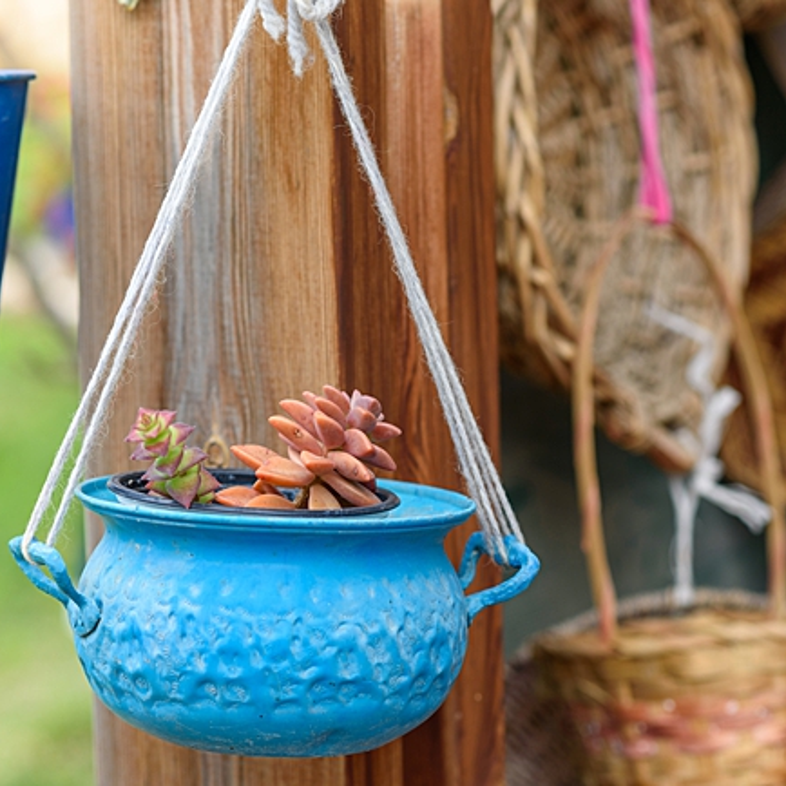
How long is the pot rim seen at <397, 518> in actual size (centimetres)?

approximately 14.5 cm

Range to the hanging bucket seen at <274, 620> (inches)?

approximately 27.9 in

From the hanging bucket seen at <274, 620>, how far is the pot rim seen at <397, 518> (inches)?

approximately 2.2 in

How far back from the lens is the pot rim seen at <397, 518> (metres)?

approximately 0.711 m

